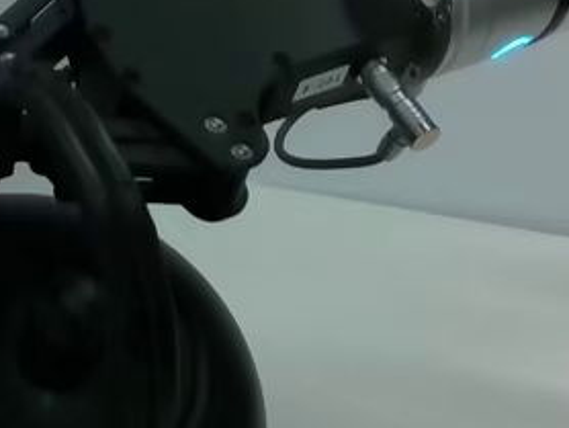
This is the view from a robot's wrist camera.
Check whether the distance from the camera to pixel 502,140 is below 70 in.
yes

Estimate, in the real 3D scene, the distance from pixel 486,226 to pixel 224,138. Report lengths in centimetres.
58.5 cm

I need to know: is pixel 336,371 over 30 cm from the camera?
yes

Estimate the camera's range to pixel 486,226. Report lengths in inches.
34.3 in

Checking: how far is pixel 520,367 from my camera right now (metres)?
0.630 m

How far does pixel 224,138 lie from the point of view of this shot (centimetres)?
30.6 cm

